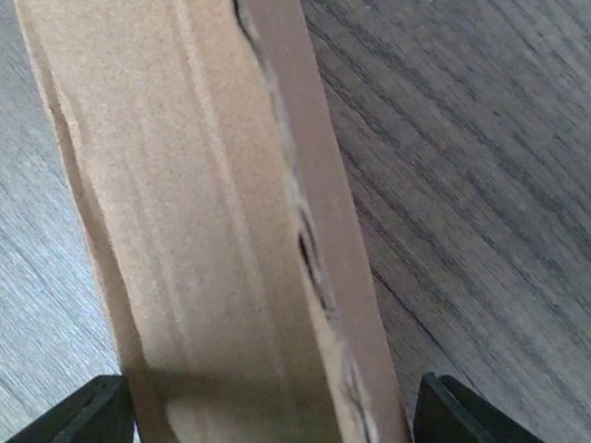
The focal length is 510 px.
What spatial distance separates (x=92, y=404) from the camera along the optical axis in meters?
0.08

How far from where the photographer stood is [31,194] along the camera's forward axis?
0.19 metres

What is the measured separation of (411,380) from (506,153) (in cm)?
8.6

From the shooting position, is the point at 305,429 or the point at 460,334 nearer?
the point at 305,429

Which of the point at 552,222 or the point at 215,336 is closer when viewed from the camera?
the point at 215,336

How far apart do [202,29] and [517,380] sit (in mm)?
160

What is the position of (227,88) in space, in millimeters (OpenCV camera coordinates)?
(-11, -22, 82)

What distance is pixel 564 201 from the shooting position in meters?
0.18

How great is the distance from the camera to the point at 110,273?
0.09 meters

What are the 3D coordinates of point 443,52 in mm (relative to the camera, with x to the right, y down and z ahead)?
(51, -58, 177)

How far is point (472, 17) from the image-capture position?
0.578 feet

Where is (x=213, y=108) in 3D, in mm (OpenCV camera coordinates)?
(-14, -19, 82)

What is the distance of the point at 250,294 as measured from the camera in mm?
85

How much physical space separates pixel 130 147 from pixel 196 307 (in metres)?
0.03

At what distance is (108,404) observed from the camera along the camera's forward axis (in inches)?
3.15

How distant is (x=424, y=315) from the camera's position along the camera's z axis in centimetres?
18.1

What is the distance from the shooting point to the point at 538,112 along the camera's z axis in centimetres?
17.6

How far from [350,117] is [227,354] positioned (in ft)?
0.37

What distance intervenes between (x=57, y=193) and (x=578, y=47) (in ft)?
0.63

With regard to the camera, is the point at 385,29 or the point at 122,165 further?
the point at 385,29

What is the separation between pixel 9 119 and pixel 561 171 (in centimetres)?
20.1
